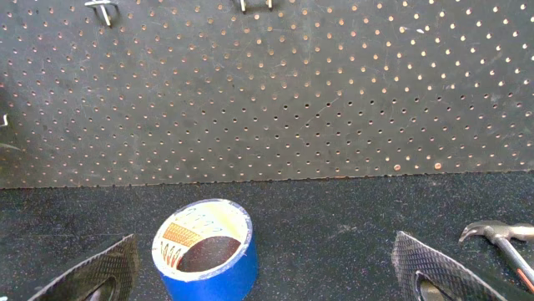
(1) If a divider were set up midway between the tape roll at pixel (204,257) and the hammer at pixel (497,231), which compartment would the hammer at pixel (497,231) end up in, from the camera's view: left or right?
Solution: right
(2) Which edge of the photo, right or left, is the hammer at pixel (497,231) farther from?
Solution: left
